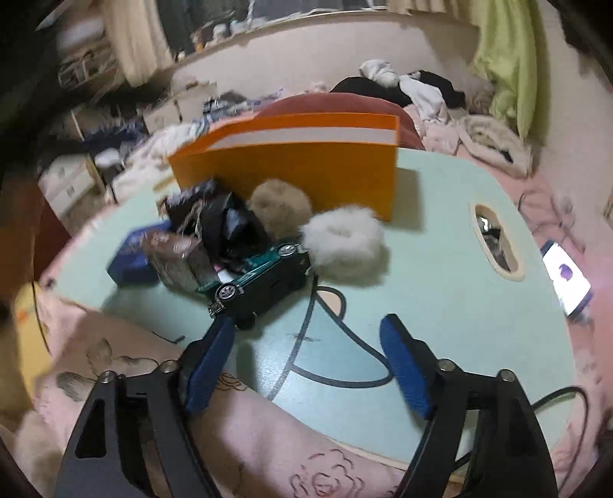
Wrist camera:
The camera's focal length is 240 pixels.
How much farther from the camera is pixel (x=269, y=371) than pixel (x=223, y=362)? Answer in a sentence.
Relative to the camera, pixel (x=269, y=371) is deeper than pixel (x=223, y=362) by 21 millimetres.
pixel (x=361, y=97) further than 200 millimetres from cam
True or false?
true
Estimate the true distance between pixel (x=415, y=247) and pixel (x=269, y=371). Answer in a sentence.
In the real scene, pixel (x=415, y=247) and pixel (x=269, y=371) are separated by 131 millimetres, point to point.
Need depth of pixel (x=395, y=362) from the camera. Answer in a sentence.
From where the picture was taken, pixel (x=395, y=362) is about 90 millimetres away.
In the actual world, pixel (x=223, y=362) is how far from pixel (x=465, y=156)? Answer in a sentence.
Pixel (x=223, y=362) and pixel (x=465, y=156) sit about 811 millimetres from each other.
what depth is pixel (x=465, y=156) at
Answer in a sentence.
Pixel (x=465, y=156) appears at a camera distance of 570 millimetres.
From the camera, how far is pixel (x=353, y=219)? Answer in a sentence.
Pixel (x=353, y=219) sits 150 millimetres from the camera.
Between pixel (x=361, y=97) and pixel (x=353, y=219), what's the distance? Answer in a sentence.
The distance separating pixel (x=361, y=97) and pixel (x=353, y=219) is roughly 345 millimetres.
